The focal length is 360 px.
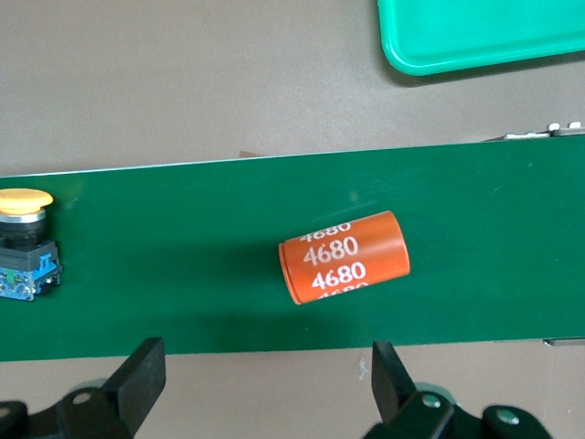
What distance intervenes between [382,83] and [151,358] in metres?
0.284

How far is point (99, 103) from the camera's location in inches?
13.03

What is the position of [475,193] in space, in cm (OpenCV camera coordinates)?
(13.0, -2.0, 25.3)

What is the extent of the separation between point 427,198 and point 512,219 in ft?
0.210

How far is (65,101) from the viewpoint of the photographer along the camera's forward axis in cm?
33.2

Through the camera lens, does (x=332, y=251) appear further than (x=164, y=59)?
No

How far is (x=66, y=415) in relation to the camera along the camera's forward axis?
0.099m

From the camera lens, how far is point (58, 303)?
27.8 centimetres

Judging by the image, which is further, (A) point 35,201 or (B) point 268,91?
(B) point 268,91

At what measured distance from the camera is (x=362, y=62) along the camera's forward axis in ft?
1.029

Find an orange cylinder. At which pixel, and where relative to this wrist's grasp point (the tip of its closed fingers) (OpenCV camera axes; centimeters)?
(345,256), offset (4.2, -3.8, 5.0)

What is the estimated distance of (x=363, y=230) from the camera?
0.720 ft

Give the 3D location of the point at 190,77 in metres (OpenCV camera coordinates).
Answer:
(-0.096, -0.132, 0.324)

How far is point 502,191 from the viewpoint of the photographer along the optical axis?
25.3 cm

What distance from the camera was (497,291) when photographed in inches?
10.27

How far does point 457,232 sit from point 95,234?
0.895 feet

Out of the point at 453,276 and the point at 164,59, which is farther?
the point at 164,59

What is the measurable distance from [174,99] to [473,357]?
377mm
